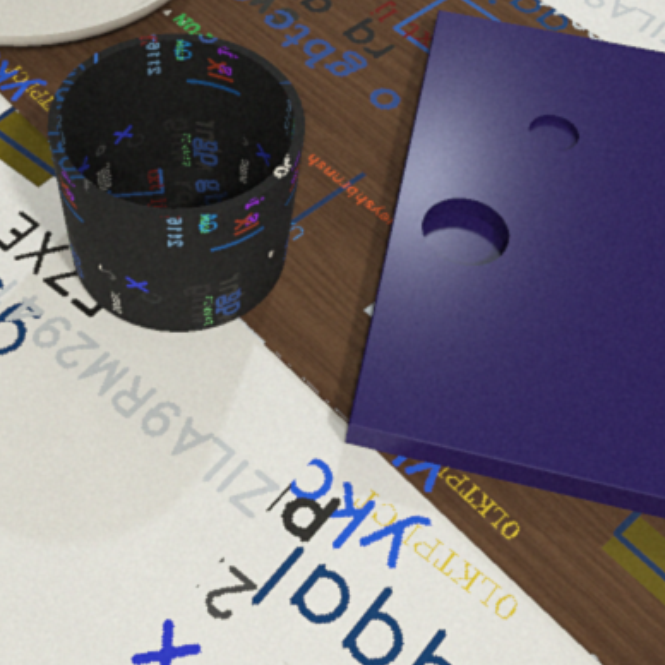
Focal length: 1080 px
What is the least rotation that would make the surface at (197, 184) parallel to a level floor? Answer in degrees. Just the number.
0
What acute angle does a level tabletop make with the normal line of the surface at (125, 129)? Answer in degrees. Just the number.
2
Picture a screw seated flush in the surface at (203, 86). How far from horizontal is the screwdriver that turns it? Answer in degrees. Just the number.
2
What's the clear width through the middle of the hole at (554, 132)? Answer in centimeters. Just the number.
1.9
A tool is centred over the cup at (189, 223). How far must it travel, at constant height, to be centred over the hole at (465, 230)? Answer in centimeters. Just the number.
10.3
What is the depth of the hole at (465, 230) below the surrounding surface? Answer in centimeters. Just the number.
0.9
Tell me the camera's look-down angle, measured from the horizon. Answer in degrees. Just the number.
55
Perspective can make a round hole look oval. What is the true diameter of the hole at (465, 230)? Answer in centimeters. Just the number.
3.2
